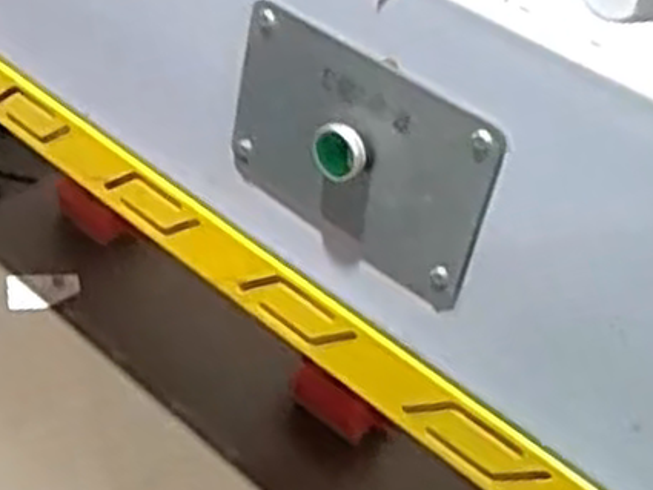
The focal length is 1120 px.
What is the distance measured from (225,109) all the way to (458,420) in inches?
8.13

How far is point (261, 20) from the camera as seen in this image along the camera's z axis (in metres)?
0.557

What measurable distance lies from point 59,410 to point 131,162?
0.255 m

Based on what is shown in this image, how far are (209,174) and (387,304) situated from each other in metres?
0.138

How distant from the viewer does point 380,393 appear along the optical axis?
2.034 ft

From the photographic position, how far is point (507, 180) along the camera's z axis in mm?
507

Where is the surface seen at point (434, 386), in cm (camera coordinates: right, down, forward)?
(5.3, 7.2, 59.3)

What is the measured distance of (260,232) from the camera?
2.089 ft

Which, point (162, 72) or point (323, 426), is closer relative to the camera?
point (162, 72)

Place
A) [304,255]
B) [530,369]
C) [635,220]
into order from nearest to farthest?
[635,220]
[530,369]
[304,255]

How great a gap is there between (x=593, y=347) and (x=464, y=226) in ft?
0.254

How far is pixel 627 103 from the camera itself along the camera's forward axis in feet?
1.487

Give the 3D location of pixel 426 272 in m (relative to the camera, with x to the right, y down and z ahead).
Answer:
(0.047, 0.013, 0.560)

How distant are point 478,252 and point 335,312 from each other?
109 mm

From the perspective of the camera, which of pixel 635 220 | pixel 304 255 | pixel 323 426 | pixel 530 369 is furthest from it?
pixel 323 426

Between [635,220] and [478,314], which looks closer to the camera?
[635,220]

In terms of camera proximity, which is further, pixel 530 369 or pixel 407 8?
pixel 530 369

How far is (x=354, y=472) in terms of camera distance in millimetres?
878

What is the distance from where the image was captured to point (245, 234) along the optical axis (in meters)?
0.645

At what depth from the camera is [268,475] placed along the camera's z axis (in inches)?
35.60

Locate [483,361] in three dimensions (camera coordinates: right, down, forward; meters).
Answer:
(0.075, 0.056, 0.566)

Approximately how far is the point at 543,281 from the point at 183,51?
0.240 m

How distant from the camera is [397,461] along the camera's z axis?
0.871 m
